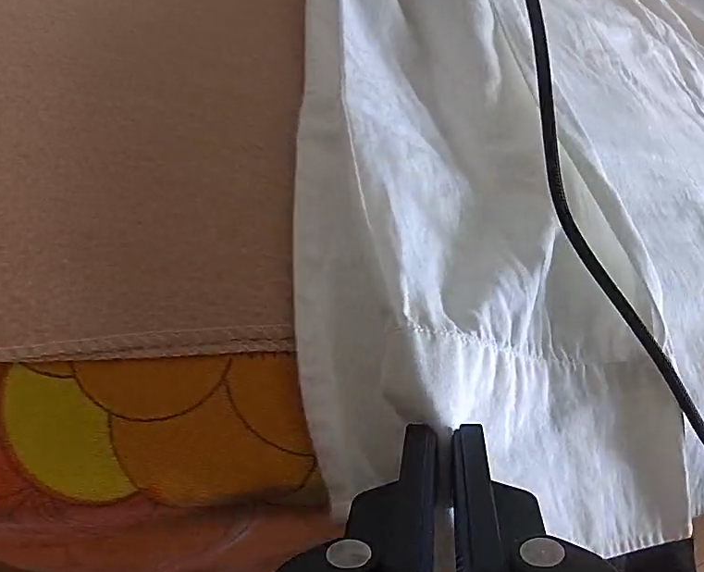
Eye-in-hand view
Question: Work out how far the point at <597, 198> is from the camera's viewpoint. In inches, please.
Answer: It's roughly 8in from the lens.

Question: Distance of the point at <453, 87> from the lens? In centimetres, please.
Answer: I'd estimate 20cm.

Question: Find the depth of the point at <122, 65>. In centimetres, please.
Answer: The point at <122, 65> sits about 18cm away.

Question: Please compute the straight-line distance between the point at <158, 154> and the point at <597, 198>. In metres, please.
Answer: 0.15m or so.

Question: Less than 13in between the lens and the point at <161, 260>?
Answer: yes

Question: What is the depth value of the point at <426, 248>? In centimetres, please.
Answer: Its depth is about 16cm.

